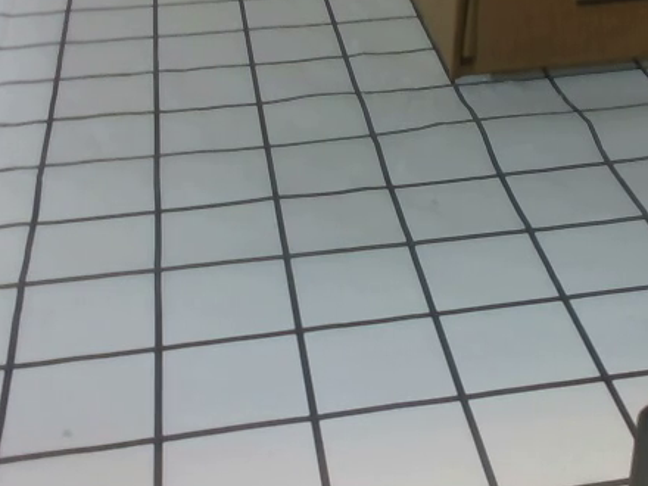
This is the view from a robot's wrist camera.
Which one is farther, camera-wise: pixel (354, 240) or pixel (9, 93)?
Answer:
pixel (9, 93)
Which object, pixel (50, 455) or pixel (393, 9), has more distance to the camera?
Answer:
pixel (393, 9)
What distance is pixel (71, 11) from the camera at? A rough figure will do.
Answer:
53 cm
Pixel (240, 414): less than 70 cm from camera?
Answer:
yes
How much distance separates the camera from pixel (2, 286)? A rough figure will do.
Answer:
34 cm
